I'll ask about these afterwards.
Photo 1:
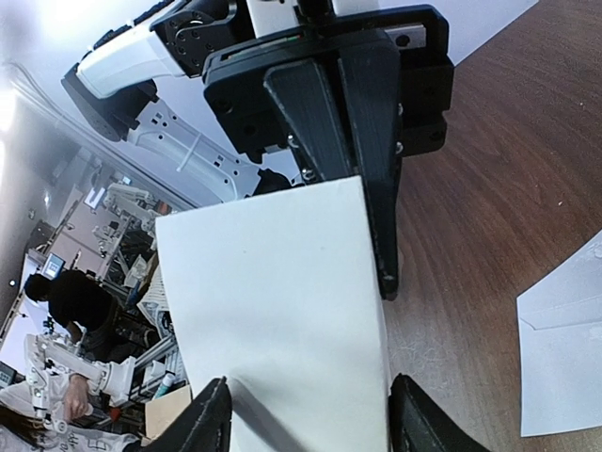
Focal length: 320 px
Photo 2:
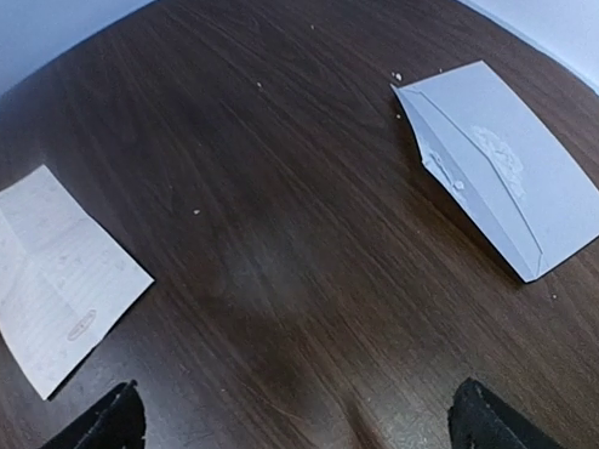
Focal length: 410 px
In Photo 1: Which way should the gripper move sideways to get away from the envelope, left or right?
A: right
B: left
B: left
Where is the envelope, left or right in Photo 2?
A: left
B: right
B: right
